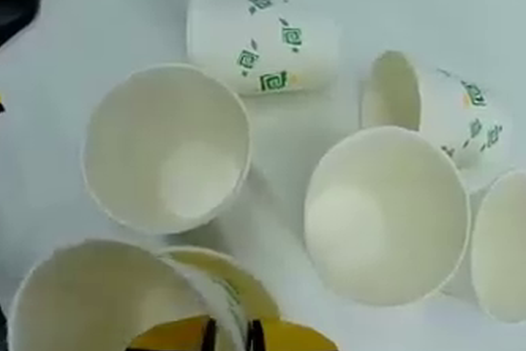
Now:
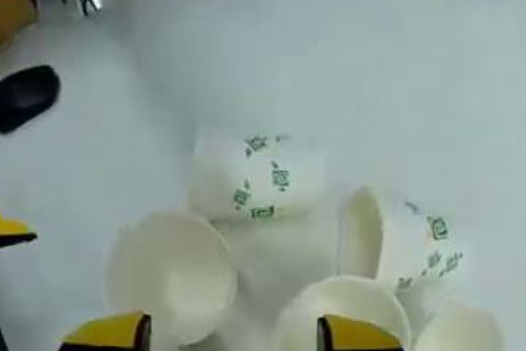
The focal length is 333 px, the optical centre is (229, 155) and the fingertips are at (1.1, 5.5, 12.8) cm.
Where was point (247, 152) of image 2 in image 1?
[251, 10]
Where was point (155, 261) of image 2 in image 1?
[146, 133]
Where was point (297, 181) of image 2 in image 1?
[310, 41]
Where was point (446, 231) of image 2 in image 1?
[482, 98]
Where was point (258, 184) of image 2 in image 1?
[266, 44]
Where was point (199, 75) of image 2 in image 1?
out of view
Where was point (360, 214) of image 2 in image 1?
[384, 87]
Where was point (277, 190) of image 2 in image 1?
[289, 50]
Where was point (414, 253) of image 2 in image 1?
[454, 119]
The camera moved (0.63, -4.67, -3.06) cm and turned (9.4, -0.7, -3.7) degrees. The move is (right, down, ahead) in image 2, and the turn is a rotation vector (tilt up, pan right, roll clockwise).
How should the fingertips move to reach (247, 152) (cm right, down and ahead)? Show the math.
In image 1: (251, 10)
Lens distortion: too large to triangulate
Depth by eye: about 20.6 cm
Right of the camera = (x - centre x) * depth / focal length = (247 - 229) * 20.6 / 333 = 1.1 cm
Down from the camera = (y - centre y) * depth / focal length = (152 - 155) * 20.6 / 333 = -0.2 cm
Offset = (right, down, depth) - fingertips = (1.1, -0.2, 20.6) - (1.1, 5.5, 12.8) = (0.0, -5.7, 7.8) cm
If I closed now, would that point be between the fingertips? no
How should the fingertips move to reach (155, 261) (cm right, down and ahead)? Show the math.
In image 1: (146, 133)
Lens distortion: too large to triangulate
Depth by eye: about 17.2 cm
Right of the camera: about -4.1 cm
Down from the camera: about 5.8 cm
Offset = (right, down, depth) - fingertips = (-4.1, 5.8, 17.2) - (1.1, 5.5, 12.8) = (-5.2, 0.3, 4.4) cm
If I closed now, would that point be between the fingertips? no
